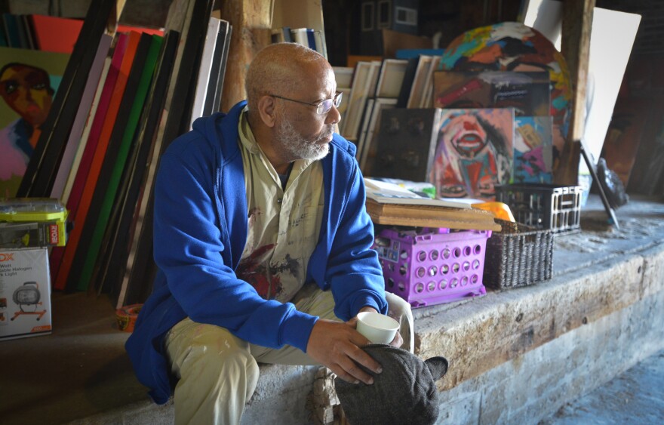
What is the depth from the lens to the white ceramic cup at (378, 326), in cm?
137.7
